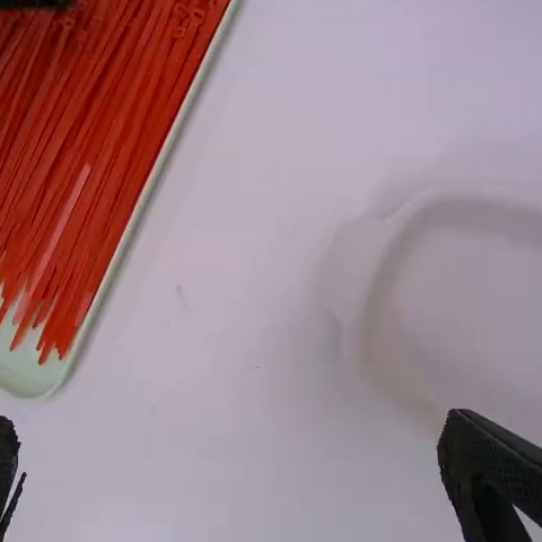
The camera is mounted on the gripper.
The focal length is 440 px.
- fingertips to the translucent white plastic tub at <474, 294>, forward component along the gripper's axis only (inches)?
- 6.7 inches.
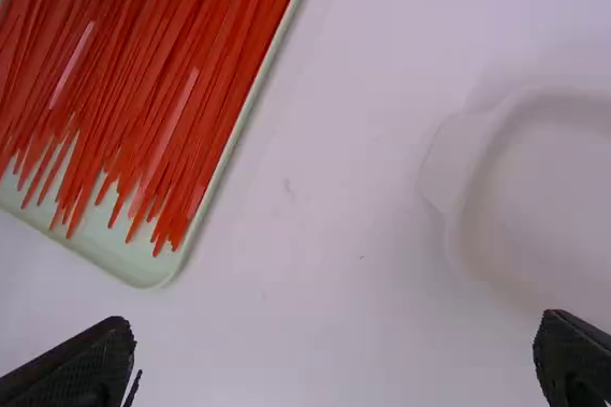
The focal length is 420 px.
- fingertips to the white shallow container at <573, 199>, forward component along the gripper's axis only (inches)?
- 6.6 inches.
